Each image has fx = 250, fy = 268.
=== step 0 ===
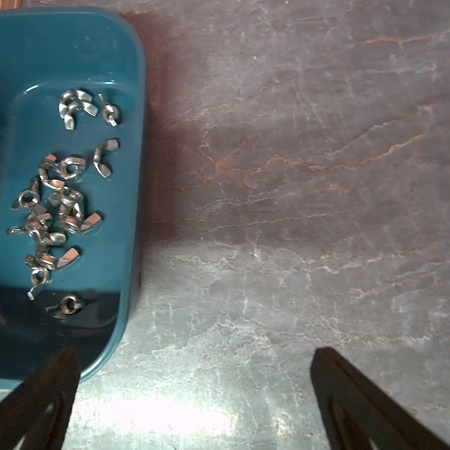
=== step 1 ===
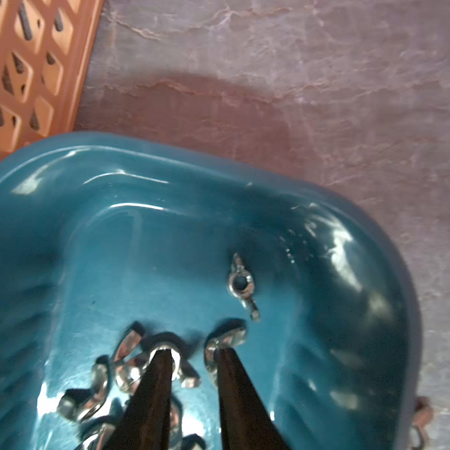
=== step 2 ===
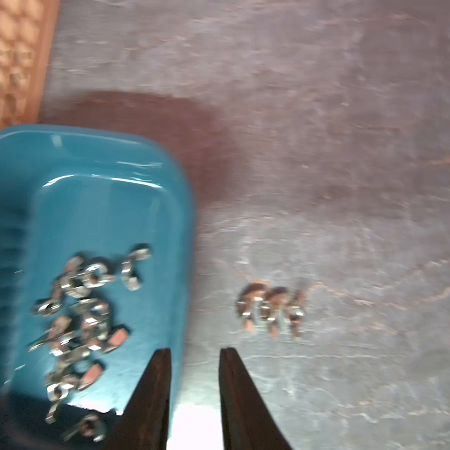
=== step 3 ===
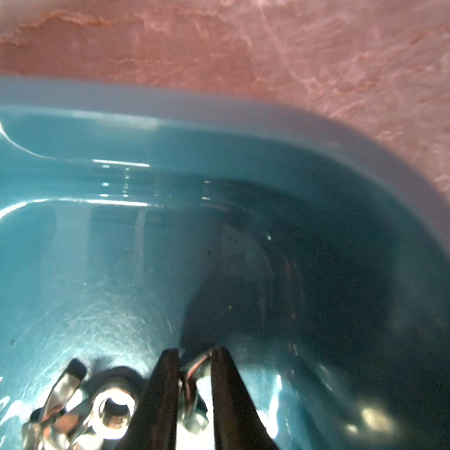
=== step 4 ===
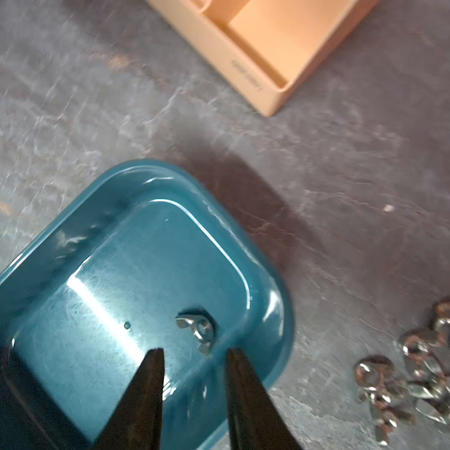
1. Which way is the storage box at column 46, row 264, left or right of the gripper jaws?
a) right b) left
b
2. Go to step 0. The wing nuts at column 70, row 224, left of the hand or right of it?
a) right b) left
b
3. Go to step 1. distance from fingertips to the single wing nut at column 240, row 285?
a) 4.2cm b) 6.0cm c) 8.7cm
b
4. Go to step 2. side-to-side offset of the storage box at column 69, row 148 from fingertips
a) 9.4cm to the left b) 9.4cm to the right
a
